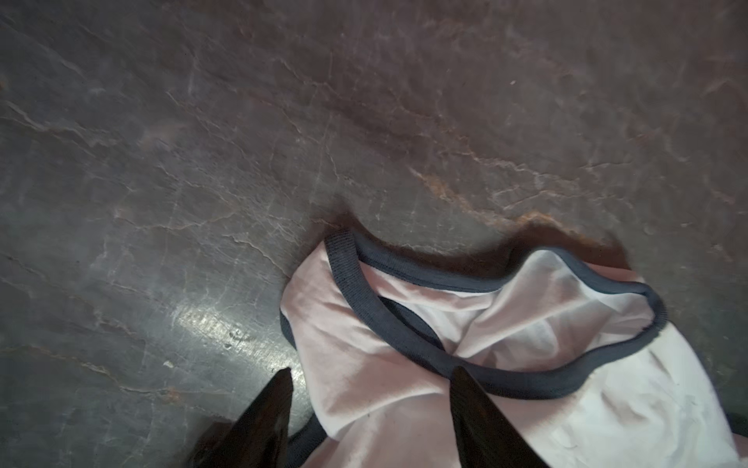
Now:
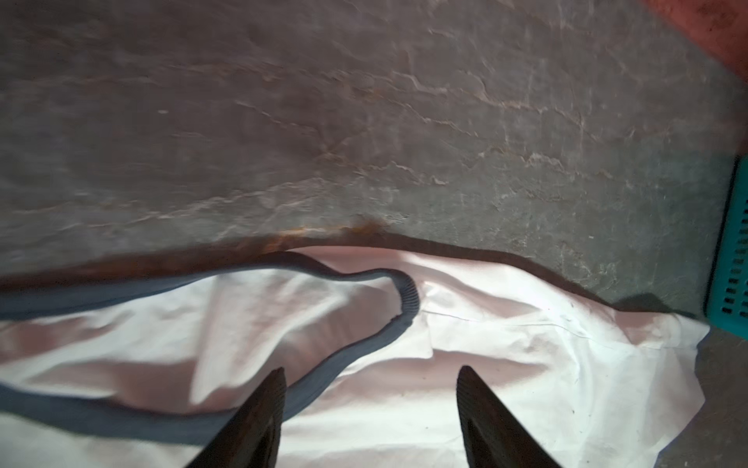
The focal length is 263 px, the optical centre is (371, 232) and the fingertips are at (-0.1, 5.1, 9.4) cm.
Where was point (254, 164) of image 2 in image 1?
[544, 151]
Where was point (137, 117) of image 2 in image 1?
[497, 78]
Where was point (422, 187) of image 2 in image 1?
[634, 228]
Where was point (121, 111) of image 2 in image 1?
[490, 69]
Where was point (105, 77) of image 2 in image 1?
[493, 40]
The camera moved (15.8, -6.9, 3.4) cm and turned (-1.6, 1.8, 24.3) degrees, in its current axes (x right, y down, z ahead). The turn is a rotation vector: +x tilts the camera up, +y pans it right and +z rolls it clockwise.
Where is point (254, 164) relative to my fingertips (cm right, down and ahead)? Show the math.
In image 1: (544, 151)
Lens distortion: small
Corrected for the turn = (544, 151) rotated by (1.6, -1.8, -24.3) degrees = (485, 82)
Disparity in x = 485 - 254 = 231 px
Pixels from centre = 485 - 371 = 114 px
Depth = (focal length · move right - pixels from centre · move ahead) / disparity = (263 · 15.8 - 114 · 3.4) / 231 = (4155.4 - 387.6) / 231 = 3767.8 / 231 = 16.3 cm
Right of the camera ≈ -7.2 cm
Down from the camera ≈ -3.9 cm
From the fingertips = (right, down, depth) - fingertips = (-7.2, -3.9, 16.3) - (-0.1, 5.1, 9.4) = (-7.1, -9.0, 6.9) cm
Would the fingertips close on that exact spot? no
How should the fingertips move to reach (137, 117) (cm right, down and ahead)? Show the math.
In image 1: (497, 78)
Lens distortion: small
Corrected for the turn = (497, 78) rotated by (1.6, -1.8, -24.3) degrees = (413, 33)
Disparity in x = 413 - 137 = 276 px
Pixels from centre = 413 - 371 = 42 px
Depth = (focal length · move right - pixels from centre · move ahead) / disparity = (263 · 15.8 - 42 · 3.4) / 276 = (4155.4 - 142.8) / 276 = 4012.6 / 276 = 14.5 cm
Right of the camera ≈ -12.9 cm
Down from the camera ≈ -6.0 cm
From the fingertips = (right, down, depth) - fingertips = (-12.9, -6.0, 14.5) - (-0.1, 5.1, 9.4) = (-12.8, -11.1, 5.1) cm
Would the fingertips close on that exact spot? no
